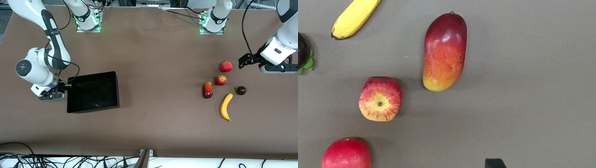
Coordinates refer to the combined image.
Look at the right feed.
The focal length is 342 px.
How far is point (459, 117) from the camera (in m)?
0.561
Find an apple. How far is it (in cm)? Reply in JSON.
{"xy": [381, 99], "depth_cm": 49.5}
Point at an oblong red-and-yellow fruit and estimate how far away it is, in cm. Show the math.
Position in the image: (445, 51)
Edge pixels: (441, 90), (447, 13)
Size in pixels = √((447 - 441)² + (90 - 13)²) = 77 px
Physical size ≈ 11.6 cm
Distance from the camera = focal length · physical size / size in pixels = 342 · 11.6 / 77 = 51.5 cm
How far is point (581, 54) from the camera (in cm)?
54.5
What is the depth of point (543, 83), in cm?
55.2
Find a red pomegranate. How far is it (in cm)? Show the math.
Position in the image: (345, 164)
Edge pixels: (321, 165), (371, 165)
Size in pixels = 371 - 321 = 50 px
Physical size ≈ 7.6 cm
Distance from the camera = focal length · physical size / size in pixels = 342 · 7.6 / 50 = 52.0 cm
